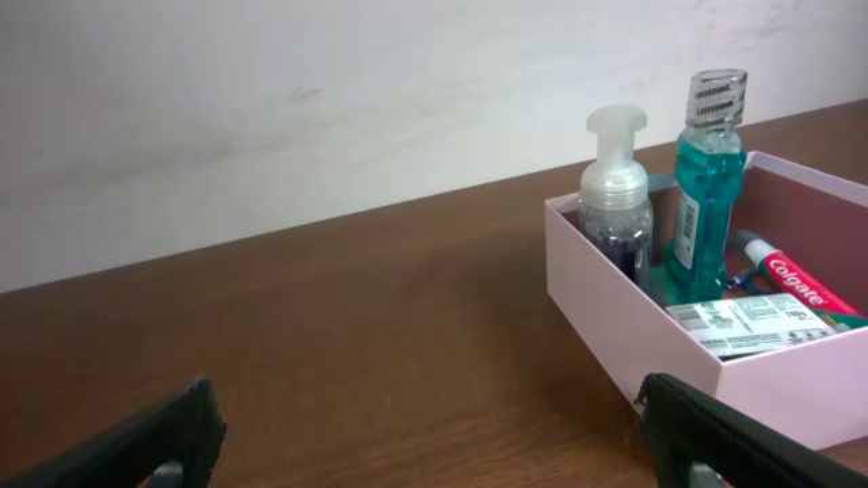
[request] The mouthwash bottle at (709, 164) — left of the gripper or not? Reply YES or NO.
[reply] NO.
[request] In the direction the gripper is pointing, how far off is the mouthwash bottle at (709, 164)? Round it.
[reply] 21 cm more.
